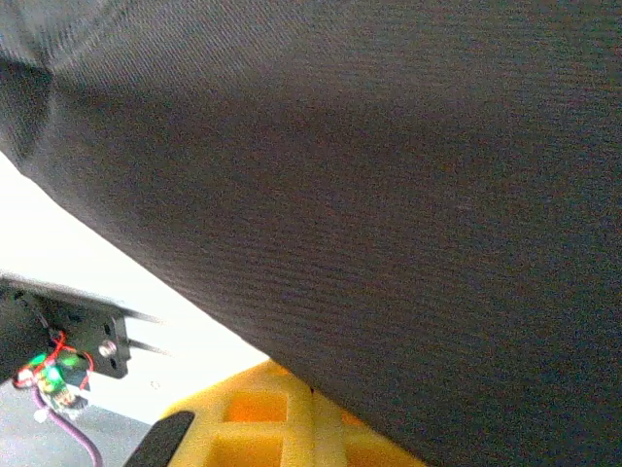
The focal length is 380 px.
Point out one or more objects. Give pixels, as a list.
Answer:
- dark cloth (389,175)

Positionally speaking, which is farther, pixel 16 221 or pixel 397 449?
pixel 16 221

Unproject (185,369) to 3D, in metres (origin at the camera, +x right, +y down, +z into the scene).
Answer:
(-0.101, 0.111, 0.310)

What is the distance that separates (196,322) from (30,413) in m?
0.292

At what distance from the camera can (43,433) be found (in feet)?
1.390

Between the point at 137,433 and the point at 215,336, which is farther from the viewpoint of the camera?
the point at 137,433

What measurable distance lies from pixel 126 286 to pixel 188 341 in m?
0.066

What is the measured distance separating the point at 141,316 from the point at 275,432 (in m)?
0.284

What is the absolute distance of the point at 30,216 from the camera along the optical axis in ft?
1.029

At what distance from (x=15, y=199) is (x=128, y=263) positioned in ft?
0.387

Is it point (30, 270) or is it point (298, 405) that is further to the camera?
point (30, 270)

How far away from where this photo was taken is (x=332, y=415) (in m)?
0.063

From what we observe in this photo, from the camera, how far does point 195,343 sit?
296 mm

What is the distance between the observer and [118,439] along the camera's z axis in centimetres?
37.7

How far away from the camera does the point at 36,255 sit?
328 millimetres

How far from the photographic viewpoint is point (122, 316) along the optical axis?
1.034ft

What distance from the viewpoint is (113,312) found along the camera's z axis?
310 mm

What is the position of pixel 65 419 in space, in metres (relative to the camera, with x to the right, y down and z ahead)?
(-0.254, 0.194, 0.395)
